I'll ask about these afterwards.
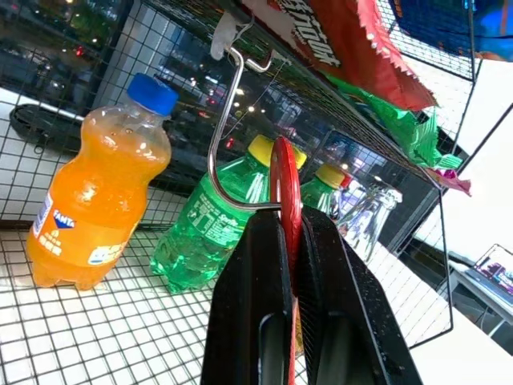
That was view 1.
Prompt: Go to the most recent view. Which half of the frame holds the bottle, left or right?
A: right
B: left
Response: B

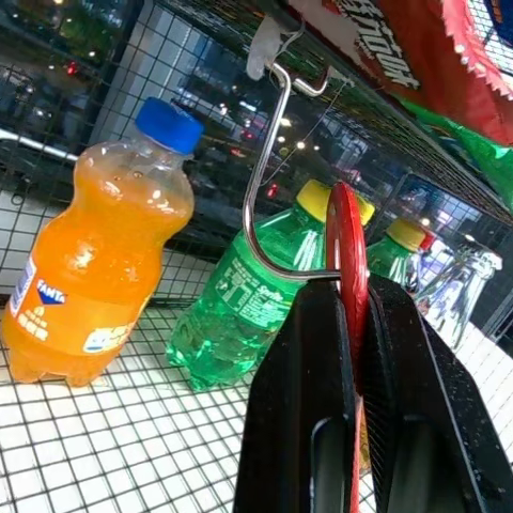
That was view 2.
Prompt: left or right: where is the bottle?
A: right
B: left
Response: B

